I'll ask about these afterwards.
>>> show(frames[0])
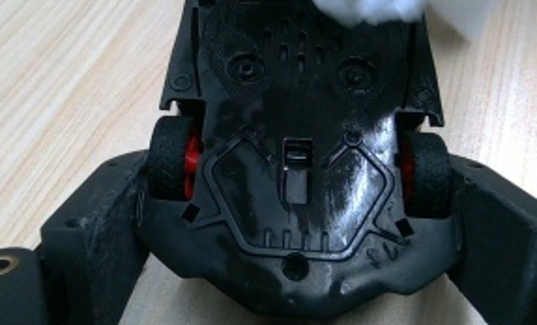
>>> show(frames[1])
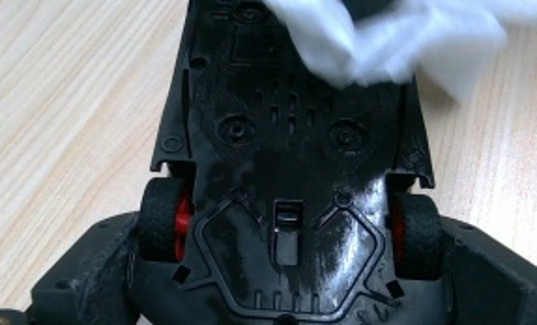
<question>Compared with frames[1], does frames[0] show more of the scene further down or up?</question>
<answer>Down</answer>
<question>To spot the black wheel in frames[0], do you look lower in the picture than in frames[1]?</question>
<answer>No</answer>
